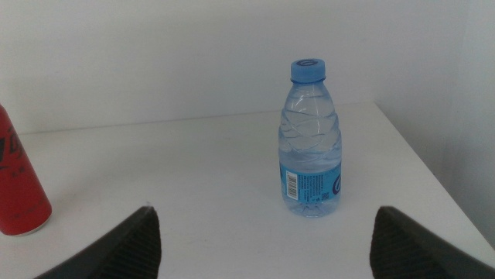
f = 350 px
### Is the can at column 17, row 190 on the gripper's right or left side?
A) left
B) right
A) left

### how much further forward from the jaw tips to the can at column 17, row 190
A) 101 cm
B) 208 cm
C) 24 cm
D) 49 cm
C) 24 cm

